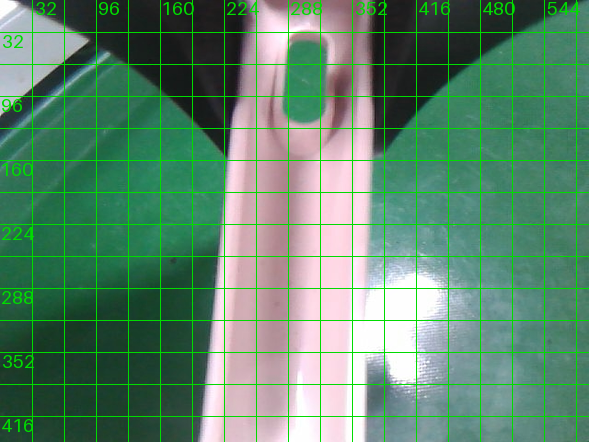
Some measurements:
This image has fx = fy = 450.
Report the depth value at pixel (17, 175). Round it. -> 19 cm
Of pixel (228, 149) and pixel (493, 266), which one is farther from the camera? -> pixel (493, 266)
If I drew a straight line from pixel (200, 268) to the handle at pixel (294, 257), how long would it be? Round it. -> 7 cm
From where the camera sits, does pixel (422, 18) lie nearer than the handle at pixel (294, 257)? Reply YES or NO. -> YES
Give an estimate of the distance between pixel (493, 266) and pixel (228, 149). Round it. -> 13 cm
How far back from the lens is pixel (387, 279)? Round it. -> 18 cm
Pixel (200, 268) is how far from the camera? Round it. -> 17 cm
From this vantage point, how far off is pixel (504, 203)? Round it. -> 20 cm
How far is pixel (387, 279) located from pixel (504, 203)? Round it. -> 7 cm
